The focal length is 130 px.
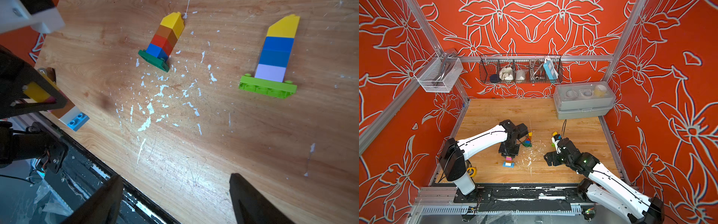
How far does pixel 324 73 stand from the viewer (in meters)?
0.173

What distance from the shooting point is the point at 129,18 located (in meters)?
0.327

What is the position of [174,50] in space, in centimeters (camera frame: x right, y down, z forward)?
(-0.3, -11.4, 26.4)

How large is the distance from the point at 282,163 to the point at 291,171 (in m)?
0.012

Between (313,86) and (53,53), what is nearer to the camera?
(313,86)

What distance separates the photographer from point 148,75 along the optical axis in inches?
10.93

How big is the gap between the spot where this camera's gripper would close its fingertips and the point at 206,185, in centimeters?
13.5

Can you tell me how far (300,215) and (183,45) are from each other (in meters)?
0.303

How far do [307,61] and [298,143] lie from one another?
0.364ft

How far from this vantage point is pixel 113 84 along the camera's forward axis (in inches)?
12.25

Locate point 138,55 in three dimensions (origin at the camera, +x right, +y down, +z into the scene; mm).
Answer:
(-86, -117, 297)

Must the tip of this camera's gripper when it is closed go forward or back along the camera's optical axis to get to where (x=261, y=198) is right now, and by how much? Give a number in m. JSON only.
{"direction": "back", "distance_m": 0.027}

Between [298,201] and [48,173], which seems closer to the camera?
[298,201]

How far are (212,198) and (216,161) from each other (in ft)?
0.173

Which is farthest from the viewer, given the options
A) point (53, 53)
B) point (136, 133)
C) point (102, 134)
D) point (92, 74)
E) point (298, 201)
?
point (53, 53)

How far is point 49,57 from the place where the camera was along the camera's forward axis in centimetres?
44.5

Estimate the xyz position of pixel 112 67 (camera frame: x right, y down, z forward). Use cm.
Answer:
(-16.1, -9.8, 32.1)

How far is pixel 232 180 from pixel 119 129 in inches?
9.90

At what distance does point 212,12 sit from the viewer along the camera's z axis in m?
0.246

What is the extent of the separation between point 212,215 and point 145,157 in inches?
5.64

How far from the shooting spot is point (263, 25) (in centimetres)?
20.9

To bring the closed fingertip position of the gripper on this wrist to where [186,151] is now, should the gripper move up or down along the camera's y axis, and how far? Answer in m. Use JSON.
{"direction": "down", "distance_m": 0.020}

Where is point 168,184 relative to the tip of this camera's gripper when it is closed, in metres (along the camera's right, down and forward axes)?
(-0.013, 0.076, 0.131)

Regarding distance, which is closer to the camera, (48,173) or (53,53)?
(48,173)

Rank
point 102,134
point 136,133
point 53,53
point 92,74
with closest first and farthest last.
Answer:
point 136,133 → point 102,134 → point 92,74 → point 53,53

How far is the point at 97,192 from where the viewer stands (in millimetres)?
75

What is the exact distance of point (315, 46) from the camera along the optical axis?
0.181 m
